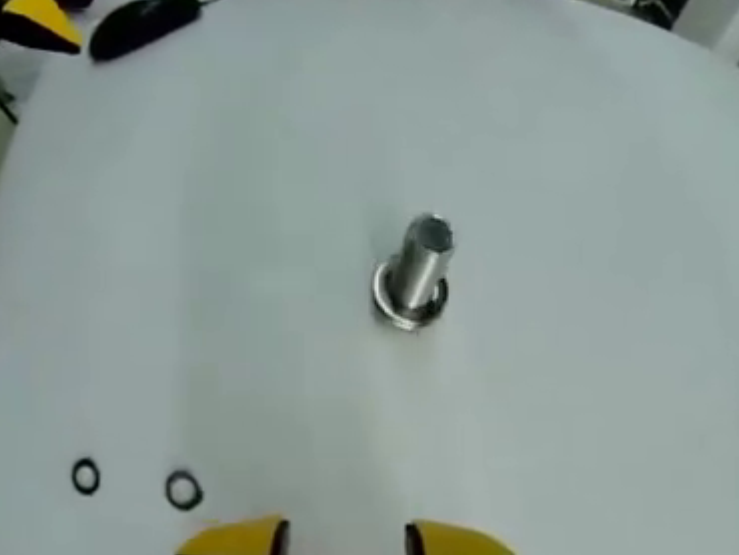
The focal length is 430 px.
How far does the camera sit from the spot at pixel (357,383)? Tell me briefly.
Roughly 19.4cm from the viewpoint.
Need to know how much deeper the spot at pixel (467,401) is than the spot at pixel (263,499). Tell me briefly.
Approximately 3.0cm.
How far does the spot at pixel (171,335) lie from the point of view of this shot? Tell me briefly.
Roughly 19.4cm from the viewpoint.
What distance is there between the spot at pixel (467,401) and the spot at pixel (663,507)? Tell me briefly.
It's about 14.6cm.
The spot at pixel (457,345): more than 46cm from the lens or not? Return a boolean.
false
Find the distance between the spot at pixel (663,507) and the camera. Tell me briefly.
It's 17.8cm away.
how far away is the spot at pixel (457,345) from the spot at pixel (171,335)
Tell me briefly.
That's roughly 14.3cm.
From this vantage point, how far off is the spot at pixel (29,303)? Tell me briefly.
Somewhere near 19.3cm.
